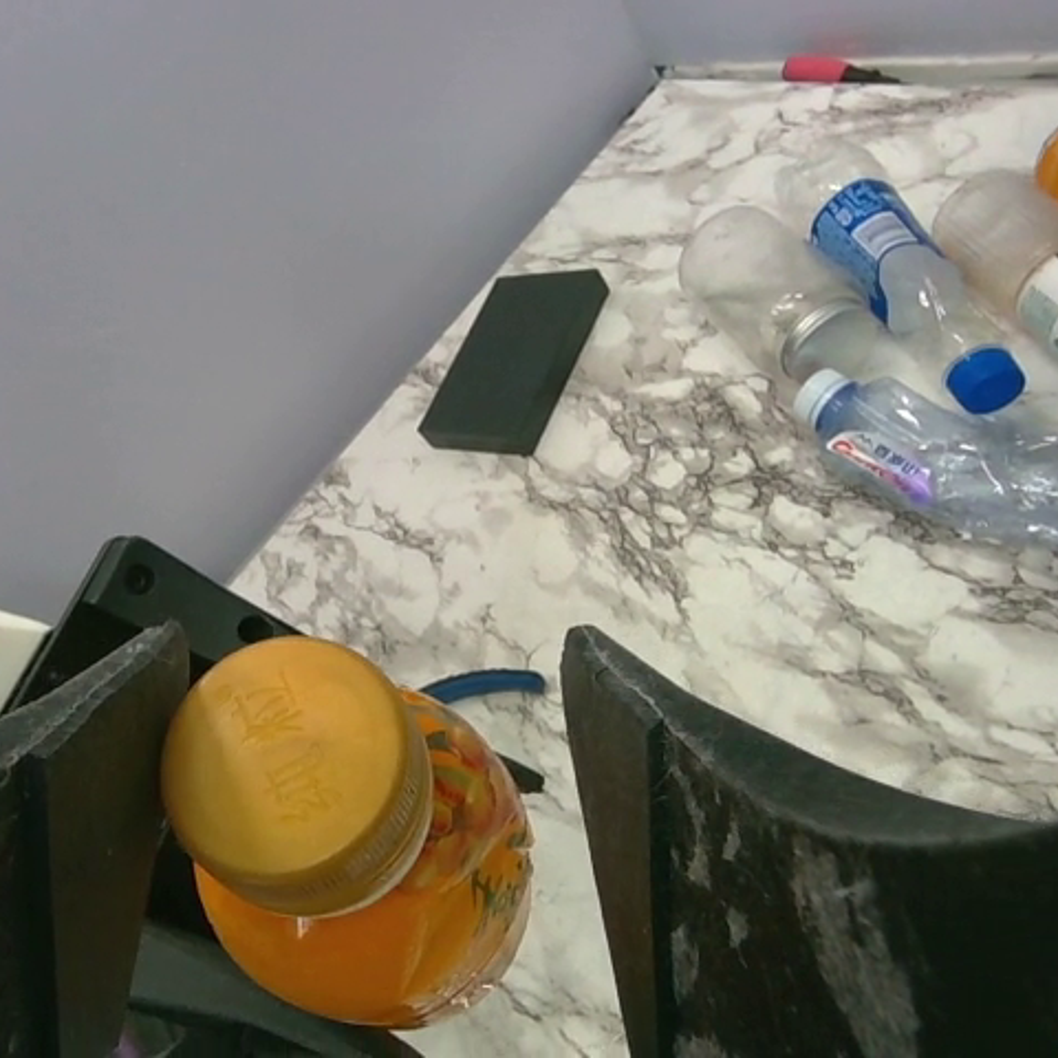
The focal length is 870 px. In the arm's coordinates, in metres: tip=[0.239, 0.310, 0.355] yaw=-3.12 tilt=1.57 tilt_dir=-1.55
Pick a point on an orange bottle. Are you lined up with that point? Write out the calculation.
Orange bottle: at (347, 821)
Where the gripper would land if it went straight down: (473, 730)
Offset right in the picture ≈ 0.004 m
Offset up in the picture ≈ -0.035 m
Picture right, in the arm's axes = (cos(yaw), sin(yaw)) = (cos(-3.12), sin(-3.12)) = (-1.000, -0.022)
Picture up, in the arm's axes = (-sin(yaw), cos(yaw)) = (0.022, -1.000)
Move = offset right × picture right + offset up × picture up = 0.004 × (-1.000, -0.022) + (-0.035) × (0.022, -1.000) = (-0.005, 0.035) m
Goal = tip + move = (0.239, 0.310) + (-0.005, 0.035) = (0.234, 0.345) m
Distance to move = √((-0.005)² + 0.035²) = 0.035 m
Lined up (within 0.02 m)? 0.035 ≥ 0.02, so no
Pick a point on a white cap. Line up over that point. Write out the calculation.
White cap: at (823, 384)
Where the gripper would land if it went straight down: (473, 730)
Offset right in the picture ≈ 0.100 m
Offset up in the picture ≈ 0.290 m
Picture right, in the arm's axes = (cos(yaw), sin(yaw)) = (cos(-3.12), sin(-3.12)) = (-1.000, -0.022)
Picture up, in the arm's axes = (-sin(yaw), cos(yaw)) = (0.022, -1.000)
Move = offset right × picture right + offset up × picture up = 0.100 × (-1.000, -0.022) + 0.290 × (0.022, -1.000) = (-0.094, -0.292) m
Goal = tip + move = (0.239, 0.310) + (-0.094, -0.292) = (0.145, 0.018) m
Distance to move = √((-0.094)² + (-0.292)²) = 0.307 m
Already lined up (within 0.02 m)? 0.307 ≥ 0.02, so no
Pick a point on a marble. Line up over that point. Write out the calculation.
Marble: at (675, 519)
Where the gripper would land if it went straight down: (473, 730)
Offset right in the picture ≈ -0.004 m
Offset up in the picture ≈ 0.273 m
Picture right, in the arm's axes = (cos(yaw), sin(yaw)) = (cos(-3.12), sin(-3.12)) = (-1.000, -0.022)
Picture up, in the arm's axes = (-sin(yaw), cos(yaw)) = (0.022, -1.000)
Move = offset right × picture right + offset up × picture up = -0.004 × (-1.000, -0.022) + 0.273 × (0.022, -1.000) = (0.010, -0.273) m
Goal = tip + move = (0.239, 0.310) + (0.010, -0.273) = (0.249, 0.037) m
Distance to move = √(0.010² + (-0.273)²) = 0.273 m
Already lined up (within 0.02 m)? 0.273 ≥ 0.02, so no
